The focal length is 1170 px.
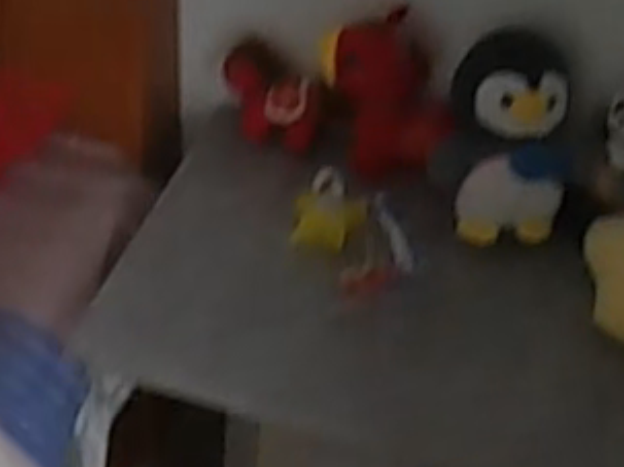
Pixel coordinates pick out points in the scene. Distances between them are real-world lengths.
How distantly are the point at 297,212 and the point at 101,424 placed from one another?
11.83 inches

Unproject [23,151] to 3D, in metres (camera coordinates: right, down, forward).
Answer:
(-0.317, -0.091, 1.307)

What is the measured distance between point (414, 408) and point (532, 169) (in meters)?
0.289

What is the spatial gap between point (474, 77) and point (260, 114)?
0.273m

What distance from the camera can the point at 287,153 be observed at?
1320 mm

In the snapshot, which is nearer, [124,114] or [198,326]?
[198,326]

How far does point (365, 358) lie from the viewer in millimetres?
1148

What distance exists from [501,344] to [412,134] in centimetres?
24.6

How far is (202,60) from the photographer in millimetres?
1407

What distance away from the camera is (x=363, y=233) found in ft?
4.136

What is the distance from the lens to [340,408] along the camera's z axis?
1.134 m

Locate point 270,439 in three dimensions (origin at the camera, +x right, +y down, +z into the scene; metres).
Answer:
(-0.039, 0.199, 1.144)

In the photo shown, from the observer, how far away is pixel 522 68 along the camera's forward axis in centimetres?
117.5

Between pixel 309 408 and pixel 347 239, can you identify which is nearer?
pixel 309 408

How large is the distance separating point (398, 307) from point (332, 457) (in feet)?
0.569

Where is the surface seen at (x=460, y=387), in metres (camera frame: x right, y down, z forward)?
(0.146, 0.152, 1.153)

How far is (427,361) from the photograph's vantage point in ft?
3.842

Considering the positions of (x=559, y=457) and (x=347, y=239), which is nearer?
(x=559, y=457)

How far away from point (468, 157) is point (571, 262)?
15.7cm

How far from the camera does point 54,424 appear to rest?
3.745 ft

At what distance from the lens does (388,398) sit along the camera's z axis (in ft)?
3.744
